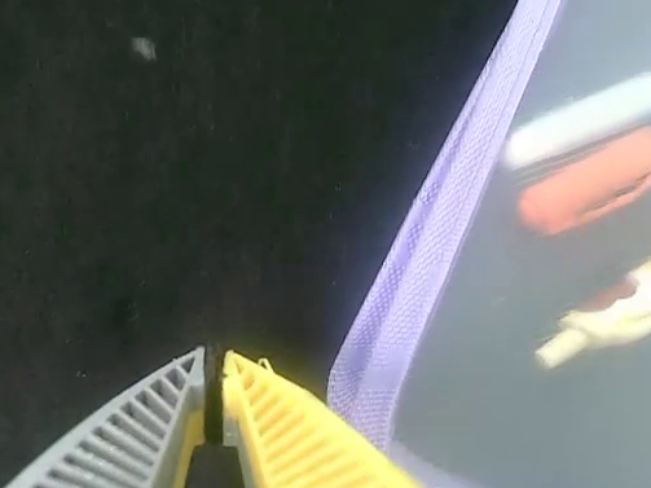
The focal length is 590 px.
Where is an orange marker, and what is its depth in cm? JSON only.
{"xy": [593, 181], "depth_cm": 16.8}
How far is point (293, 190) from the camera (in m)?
0.167
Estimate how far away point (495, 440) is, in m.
0.158
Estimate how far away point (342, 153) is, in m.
0.169
